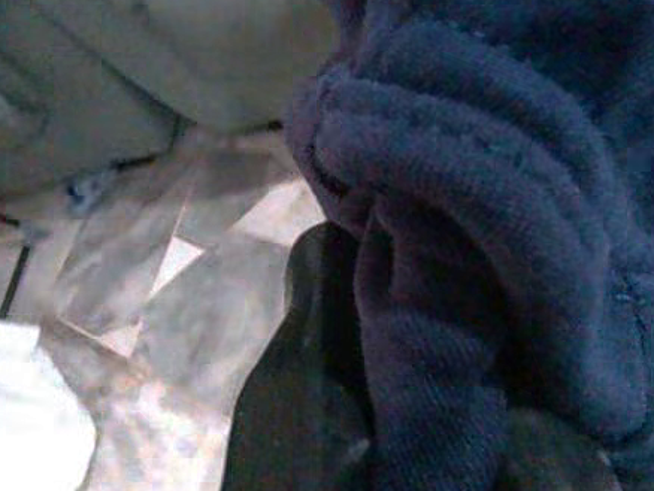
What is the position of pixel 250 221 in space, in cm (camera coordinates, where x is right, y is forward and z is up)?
(-14.0, 111.4, 4.4)

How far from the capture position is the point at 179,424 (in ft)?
3.268

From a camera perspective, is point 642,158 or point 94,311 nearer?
point 642,158

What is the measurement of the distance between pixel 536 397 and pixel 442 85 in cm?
3.4

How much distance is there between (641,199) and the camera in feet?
0.257

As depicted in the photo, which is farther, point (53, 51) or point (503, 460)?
point (53, 51)

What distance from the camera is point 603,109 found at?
6.6 centimetres

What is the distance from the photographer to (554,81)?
0.063 meters

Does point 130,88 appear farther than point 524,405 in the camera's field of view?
Yes

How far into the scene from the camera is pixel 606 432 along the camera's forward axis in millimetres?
65

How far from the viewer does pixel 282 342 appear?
70 millimetres

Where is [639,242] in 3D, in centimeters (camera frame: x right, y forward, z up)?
(3.9, 7.4, 0.0)

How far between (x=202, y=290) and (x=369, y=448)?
106.4 cm

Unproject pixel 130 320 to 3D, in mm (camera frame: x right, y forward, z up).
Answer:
(-365, 1146, -138)

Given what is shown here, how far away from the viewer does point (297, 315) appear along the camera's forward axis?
7.1 cm

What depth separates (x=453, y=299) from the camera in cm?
5.9

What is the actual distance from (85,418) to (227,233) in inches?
15.29

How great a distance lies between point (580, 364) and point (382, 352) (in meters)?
0.020

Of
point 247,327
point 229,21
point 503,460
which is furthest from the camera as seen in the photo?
point 247,327

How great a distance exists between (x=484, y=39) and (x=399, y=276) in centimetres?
2.6

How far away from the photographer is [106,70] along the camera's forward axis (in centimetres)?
102.5

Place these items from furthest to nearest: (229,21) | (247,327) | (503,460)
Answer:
1. (247,327)
2. (229,21)
3. (503,460)

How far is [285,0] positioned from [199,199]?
0.512 meters
